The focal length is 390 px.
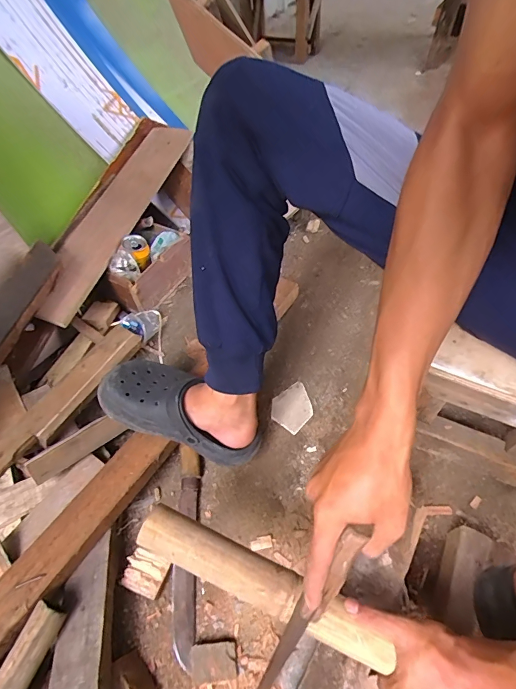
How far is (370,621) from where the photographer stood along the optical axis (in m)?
0.395

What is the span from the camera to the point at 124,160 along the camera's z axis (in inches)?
36.47

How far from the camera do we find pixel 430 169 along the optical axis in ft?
0.912

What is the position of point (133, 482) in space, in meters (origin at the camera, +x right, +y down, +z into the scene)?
(-0.190, 0.210, 0.587)

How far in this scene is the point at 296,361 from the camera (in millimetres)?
793

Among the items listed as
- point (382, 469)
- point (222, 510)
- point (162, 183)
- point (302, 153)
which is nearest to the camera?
point (382, 469)

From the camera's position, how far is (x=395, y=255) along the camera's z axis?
305 millimetres

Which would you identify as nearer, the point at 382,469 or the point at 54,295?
the point at 382,469

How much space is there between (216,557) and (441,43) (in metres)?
2.166

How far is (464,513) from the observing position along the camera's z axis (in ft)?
1.999

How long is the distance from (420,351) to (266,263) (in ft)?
0.801

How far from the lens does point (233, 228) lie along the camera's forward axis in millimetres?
453

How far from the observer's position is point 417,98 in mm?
1579

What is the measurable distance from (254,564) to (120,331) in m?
0.536

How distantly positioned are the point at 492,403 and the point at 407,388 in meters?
0.278

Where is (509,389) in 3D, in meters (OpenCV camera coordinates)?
(0.293, 0.053, 0.450)

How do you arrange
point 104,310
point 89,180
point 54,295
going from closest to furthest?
point 54,295 → point 104,310 → point 89,180

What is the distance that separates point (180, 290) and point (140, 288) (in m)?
0.121

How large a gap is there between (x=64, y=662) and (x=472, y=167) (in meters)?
0.670

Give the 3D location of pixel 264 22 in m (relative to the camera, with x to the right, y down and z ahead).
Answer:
(0.034, -1.754, 2.105)

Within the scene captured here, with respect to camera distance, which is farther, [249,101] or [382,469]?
[249,101]

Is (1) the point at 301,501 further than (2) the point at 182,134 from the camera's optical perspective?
No

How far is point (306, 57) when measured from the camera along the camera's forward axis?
1889 mm
